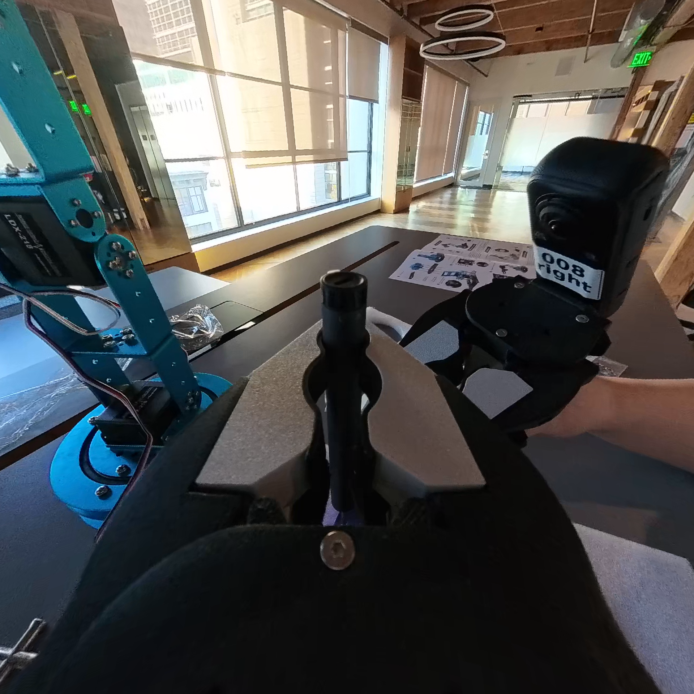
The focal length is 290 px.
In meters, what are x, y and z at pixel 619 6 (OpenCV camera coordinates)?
(4.364, -5.445, 4.659)

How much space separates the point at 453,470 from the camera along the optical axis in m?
0.067

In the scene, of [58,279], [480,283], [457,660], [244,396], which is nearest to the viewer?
[457,660]

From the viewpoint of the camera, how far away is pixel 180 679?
0.124ft

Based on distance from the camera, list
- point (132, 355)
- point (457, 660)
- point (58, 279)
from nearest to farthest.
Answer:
point (457, 660)
point (58, 279)
point (132, 355)

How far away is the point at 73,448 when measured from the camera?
7.83 inches

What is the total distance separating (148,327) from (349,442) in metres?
0.131

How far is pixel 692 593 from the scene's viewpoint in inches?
7.38

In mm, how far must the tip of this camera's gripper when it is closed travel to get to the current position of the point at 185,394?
132

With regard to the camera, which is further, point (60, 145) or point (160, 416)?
point (160, 416)

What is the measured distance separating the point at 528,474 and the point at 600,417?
0.643ft

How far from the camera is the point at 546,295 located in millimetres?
178

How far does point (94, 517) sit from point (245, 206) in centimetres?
449.7

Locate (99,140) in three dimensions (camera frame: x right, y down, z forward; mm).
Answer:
(-1769, -1478, 2079)

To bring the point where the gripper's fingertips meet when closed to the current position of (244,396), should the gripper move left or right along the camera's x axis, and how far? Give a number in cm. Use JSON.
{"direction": "left", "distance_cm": 3.1}

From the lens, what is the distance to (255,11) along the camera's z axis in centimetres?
329.7

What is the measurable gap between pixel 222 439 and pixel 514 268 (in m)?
0.716

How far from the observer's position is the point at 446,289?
58.4 centimetres

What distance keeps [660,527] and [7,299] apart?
2.520 m

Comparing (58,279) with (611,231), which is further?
(58,279)

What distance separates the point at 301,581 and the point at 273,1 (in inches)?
211.77

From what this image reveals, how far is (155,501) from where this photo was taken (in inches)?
2.42

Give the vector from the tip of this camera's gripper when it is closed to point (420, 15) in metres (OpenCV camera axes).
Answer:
(1.226, -5.533, 4.723)

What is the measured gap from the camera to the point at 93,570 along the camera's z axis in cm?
5.1

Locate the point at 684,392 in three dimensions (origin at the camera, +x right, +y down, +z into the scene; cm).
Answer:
(23.9, 3.2, 20.6)

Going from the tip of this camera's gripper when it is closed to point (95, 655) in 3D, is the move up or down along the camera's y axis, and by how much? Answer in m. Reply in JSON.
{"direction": "down", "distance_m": 0.057}

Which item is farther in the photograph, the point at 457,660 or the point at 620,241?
the point at 620,241
